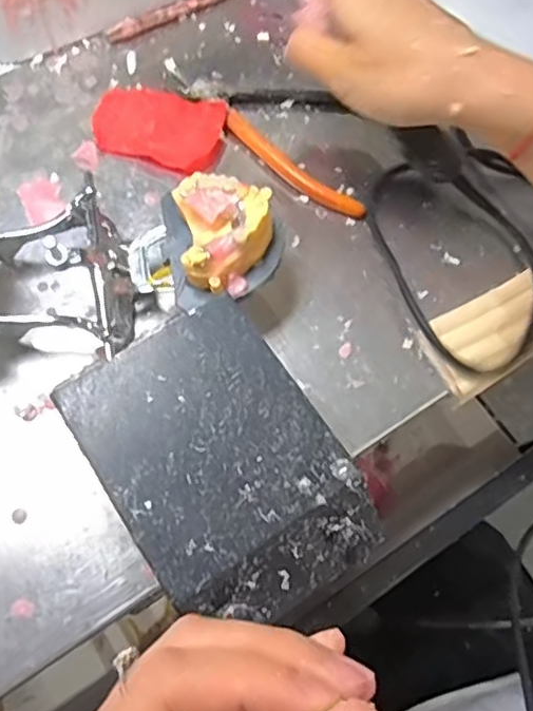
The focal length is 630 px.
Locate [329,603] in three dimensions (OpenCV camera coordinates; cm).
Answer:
(3.6, 14.6, 38.6)

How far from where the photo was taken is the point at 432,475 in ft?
1.615

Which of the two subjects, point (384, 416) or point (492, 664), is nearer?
point (384, 416)

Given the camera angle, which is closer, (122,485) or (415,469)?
(122,485)

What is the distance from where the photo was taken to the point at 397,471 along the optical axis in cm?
49.6

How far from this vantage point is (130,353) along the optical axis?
0.816 ft

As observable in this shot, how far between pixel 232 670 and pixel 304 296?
0.765ft

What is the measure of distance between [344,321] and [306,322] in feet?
0.069

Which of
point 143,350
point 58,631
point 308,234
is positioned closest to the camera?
point 143,350

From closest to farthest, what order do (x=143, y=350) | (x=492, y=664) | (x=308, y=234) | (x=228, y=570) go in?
(x=228, y=570) < (x=143, y=350) < (x=308, y=234) < (x=492, y=664)

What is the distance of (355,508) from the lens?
9.67 inches

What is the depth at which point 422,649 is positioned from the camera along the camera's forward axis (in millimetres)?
480

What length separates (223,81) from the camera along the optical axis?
1.334ft

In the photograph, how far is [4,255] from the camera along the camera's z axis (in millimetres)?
345

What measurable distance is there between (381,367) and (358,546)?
0.130 metres

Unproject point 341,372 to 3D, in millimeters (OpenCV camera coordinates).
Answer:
(40, 9, 347)

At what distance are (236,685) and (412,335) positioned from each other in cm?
23.7

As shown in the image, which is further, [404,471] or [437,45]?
[404,471]

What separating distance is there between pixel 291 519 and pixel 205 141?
247 mm

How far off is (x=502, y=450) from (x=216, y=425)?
1.031 feet

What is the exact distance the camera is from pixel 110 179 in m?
0.374

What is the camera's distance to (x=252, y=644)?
0.556ft

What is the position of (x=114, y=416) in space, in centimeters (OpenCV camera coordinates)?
(-5.8, 2.3, 23.9)
